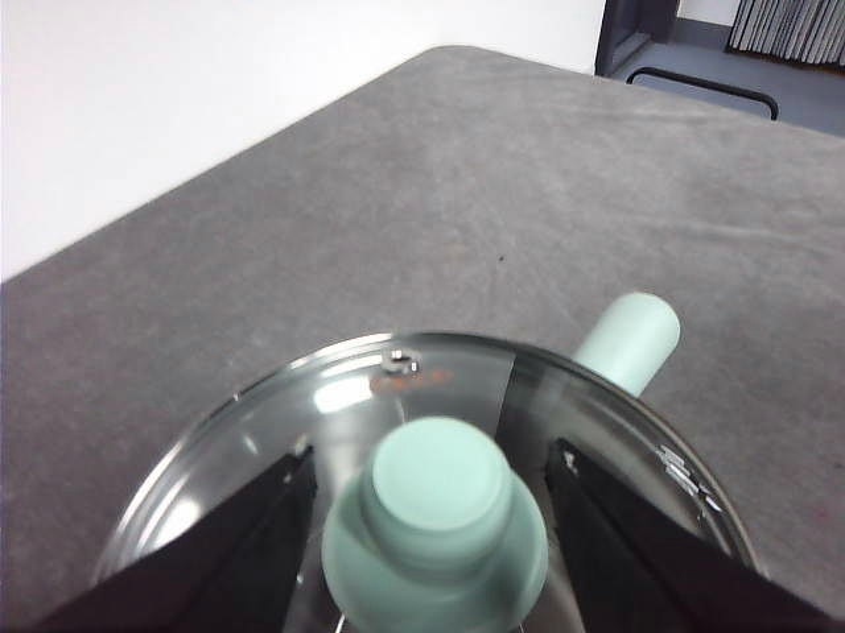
distance gripper fingertips→the mint-green knob located at (436,496)?
0.4 inches
